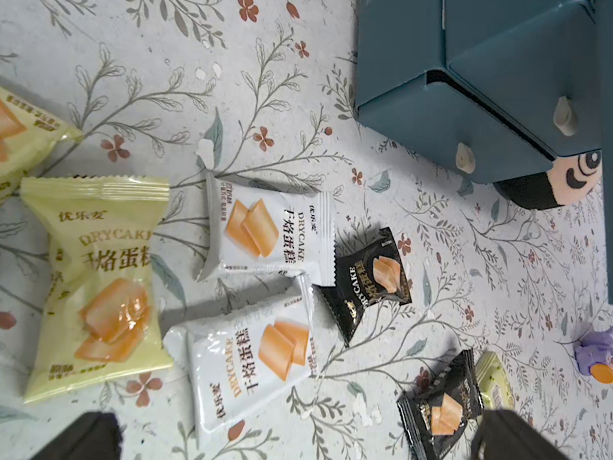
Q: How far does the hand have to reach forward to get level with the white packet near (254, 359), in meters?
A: 0.08 meters
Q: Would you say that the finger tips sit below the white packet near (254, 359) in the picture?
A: yes
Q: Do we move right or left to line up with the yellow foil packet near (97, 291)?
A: left
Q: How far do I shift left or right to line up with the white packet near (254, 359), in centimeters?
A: 3 centimeters to the left
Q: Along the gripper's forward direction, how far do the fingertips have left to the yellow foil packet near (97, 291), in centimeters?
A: 6 centimeters
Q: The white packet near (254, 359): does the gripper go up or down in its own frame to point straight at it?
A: down
